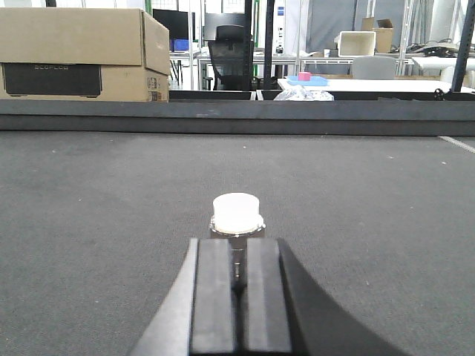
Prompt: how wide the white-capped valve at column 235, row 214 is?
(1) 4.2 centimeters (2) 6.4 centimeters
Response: (1) 4.2 centimeters

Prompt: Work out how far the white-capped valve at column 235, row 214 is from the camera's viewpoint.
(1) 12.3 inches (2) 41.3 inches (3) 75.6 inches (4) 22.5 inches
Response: (1) 12.3 inches

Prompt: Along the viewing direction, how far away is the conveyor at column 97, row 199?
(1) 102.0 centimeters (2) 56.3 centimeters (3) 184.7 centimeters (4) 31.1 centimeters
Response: (2) 56.3 centimeters

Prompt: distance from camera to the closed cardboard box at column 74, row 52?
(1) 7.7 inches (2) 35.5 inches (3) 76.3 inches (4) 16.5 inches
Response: (2) 35.5 inches

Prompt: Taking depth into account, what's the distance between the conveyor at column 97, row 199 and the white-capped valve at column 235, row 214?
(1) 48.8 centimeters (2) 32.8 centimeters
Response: (2) 32.8 centimeters

